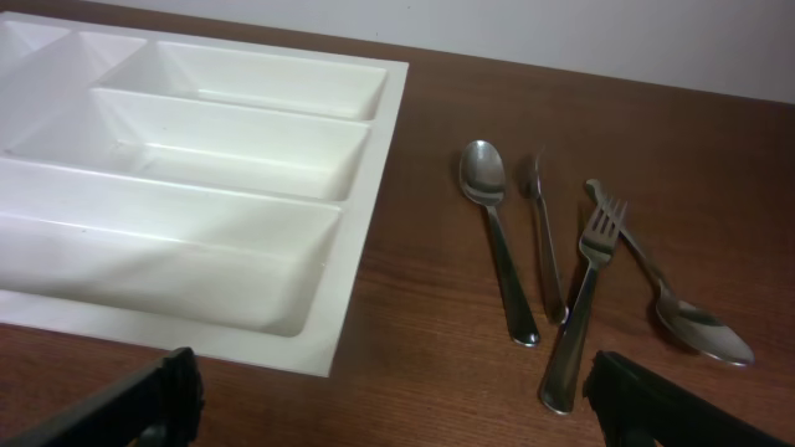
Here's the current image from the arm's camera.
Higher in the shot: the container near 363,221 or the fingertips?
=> the container near 363,221
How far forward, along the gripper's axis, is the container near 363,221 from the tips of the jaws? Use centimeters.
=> 15.4
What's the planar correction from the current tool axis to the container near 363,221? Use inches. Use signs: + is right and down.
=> (-0.8, 1.2)
